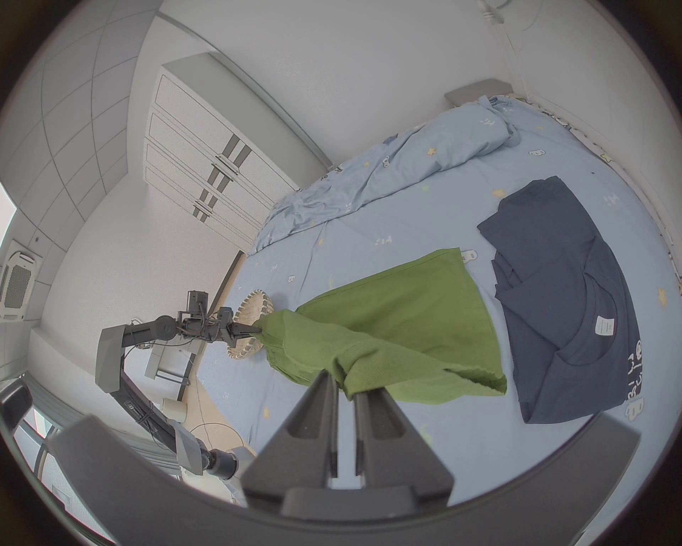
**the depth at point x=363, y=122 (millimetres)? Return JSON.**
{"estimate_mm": 1218}

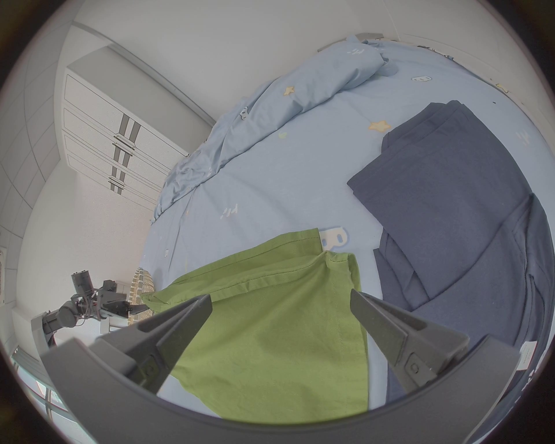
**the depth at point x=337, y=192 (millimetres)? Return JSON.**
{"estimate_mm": 190}

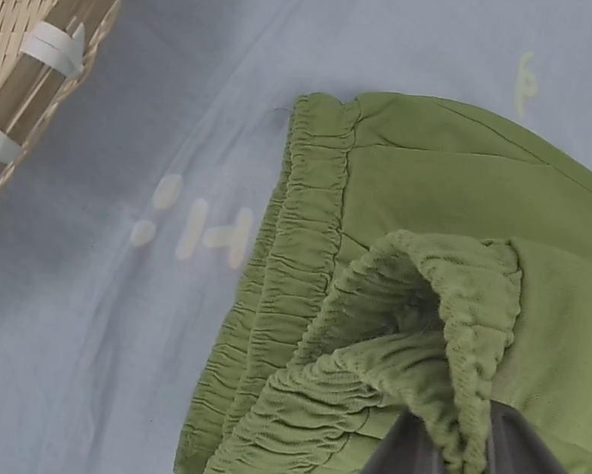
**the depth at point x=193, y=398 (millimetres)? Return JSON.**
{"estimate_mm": 180}

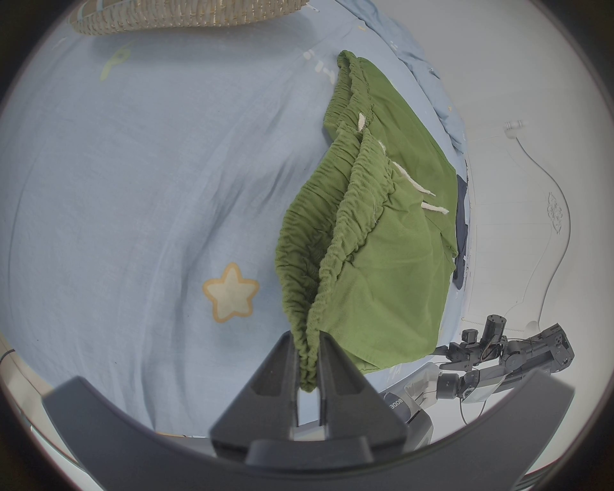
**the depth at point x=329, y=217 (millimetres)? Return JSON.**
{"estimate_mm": 104}

